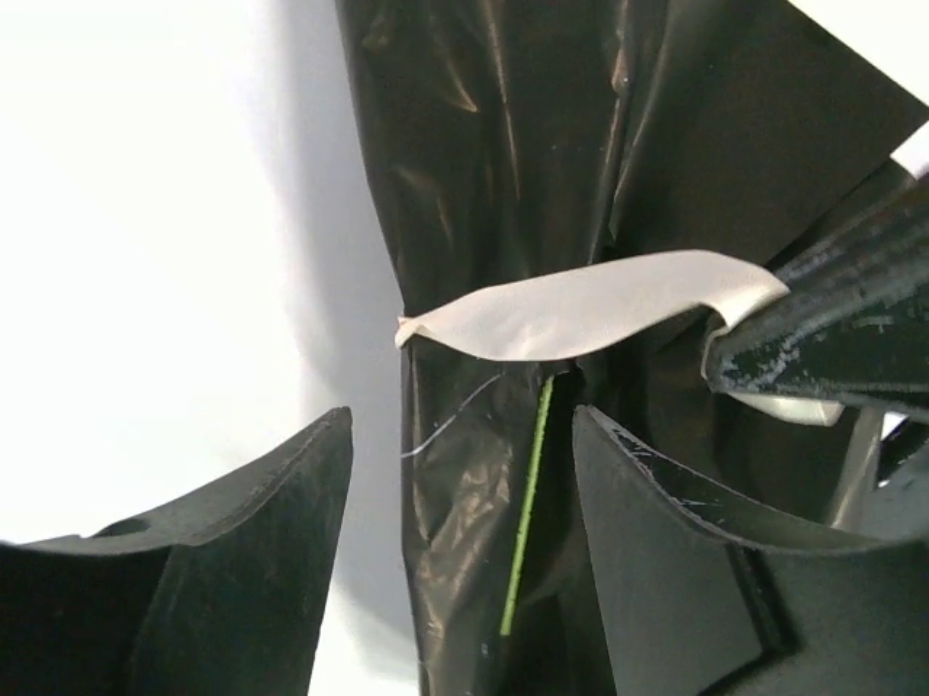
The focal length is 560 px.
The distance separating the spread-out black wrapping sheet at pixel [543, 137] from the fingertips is 0.16 m.
